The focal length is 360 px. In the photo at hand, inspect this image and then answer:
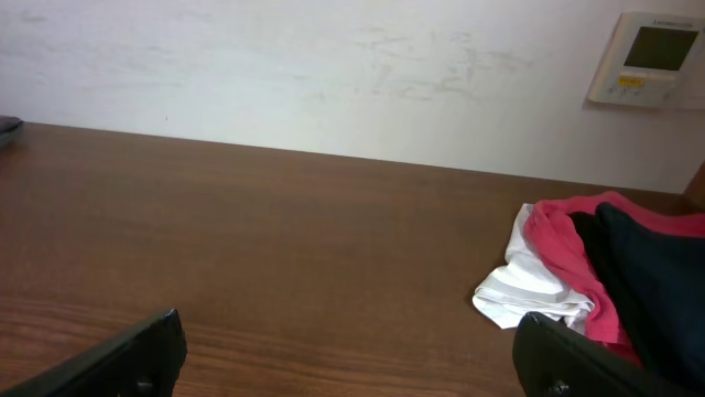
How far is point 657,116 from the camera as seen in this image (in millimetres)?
551

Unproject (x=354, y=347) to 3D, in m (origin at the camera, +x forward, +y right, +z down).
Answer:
(0.289, 0.004, 0.122)

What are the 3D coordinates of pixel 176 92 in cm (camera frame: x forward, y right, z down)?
(59.0, -28.6, -17.4)

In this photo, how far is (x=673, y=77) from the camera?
51.1cm

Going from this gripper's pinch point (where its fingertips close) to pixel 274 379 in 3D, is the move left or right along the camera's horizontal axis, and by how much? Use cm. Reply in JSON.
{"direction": "left", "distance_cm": 5.4}

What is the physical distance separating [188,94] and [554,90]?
58.4 centimetres

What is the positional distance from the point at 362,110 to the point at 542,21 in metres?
0.286

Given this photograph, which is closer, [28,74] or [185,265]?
[185,265]

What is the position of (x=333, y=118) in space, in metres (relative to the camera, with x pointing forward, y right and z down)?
(0.594, -0.027, -0.130)

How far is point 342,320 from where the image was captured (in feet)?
1.026

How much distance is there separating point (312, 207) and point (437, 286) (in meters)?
0.191

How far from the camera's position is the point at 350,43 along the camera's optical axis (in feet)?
1.760

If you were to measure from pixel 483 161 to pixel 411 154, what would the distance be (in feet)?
0.404

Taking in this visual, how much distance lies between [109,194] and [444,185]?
1.535ft

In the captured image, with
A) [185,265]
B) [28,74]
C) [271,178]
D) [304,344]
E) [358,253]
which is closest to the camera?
[304,344]

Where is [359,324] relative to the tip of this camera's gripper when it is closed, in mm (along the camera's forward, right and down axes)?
(216, 9, 76)

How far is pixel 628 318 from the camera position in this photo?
1.038 feet

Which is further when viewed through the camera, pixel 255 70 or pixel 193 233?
pixel 255 70

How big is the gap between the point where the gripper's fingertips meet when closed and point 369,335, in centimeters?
22.3

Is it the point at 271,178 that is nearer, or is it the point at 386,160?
the point at 271,178

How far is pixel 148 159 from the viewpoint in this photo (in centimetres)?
54.7

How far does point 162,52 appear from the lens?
22.03 inches

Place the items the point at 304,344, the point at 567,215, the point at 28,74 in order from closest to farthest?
the point at 304,344
the point at 567,215
the point at 28,74

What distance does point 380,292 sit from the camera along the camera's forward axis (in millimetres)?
347

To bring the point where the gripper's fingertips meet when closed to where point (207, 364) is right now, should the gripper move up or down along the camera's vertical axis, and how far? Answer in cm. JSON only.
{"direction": "down", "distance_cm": 9.0}

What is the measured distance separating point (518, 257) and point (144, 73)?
61.1 centimetres

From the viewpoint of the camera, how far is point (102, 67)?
57.7 centimetres
